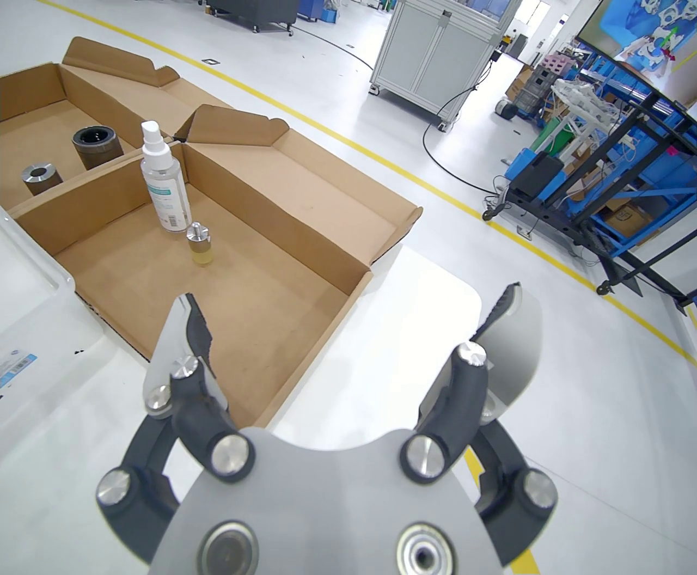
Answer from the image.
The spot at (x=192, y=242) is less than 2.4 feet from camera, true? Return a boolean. True
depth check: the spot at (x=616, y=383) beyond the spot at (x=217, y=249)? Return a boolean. True
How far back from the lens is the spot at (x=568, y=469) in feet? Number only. 2.9
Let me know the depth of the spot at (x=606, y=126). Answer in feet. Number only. 4.8
